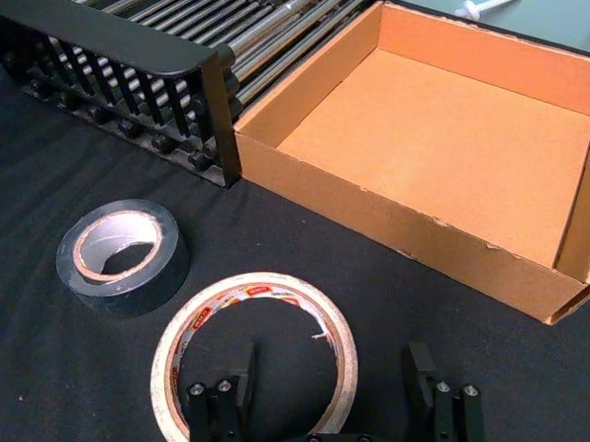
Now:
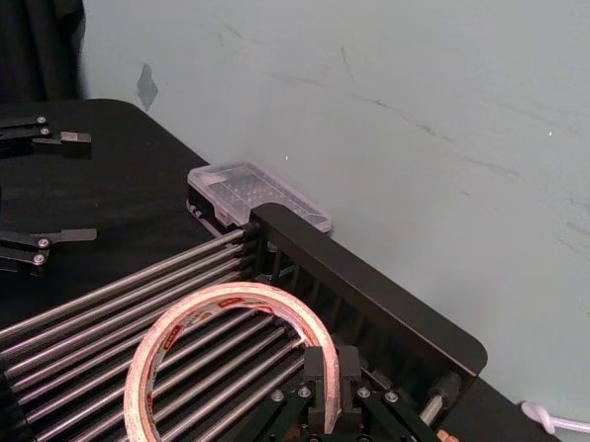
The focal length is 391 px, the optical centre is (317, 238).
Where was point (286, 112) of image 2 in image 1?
out of view
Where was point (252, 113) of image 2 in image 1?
out of view
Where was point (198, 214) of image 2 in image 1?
out of view
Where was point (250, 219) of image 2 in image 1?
out of view
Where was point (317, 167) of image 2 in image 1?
out of view
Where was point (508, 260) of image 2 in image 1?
out of view
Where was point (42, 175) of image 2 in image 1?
out of view
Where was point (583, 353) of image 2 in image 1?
out of view
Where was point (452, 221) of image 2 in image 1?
out of view
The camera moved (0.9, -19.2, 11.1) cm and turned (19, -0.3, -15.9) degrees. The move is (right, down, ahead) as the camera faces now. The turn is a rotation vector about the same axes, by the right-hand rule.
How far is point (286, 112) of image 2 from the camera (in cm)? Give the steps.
In image 1: out of view, so can't triangulate
Depth by eye ≈ 44.0 cm
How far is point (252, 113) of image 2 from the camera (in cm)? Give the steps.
In image 1: out of view, so can't triangulate
Depth by eye ≈ 48.3 cm
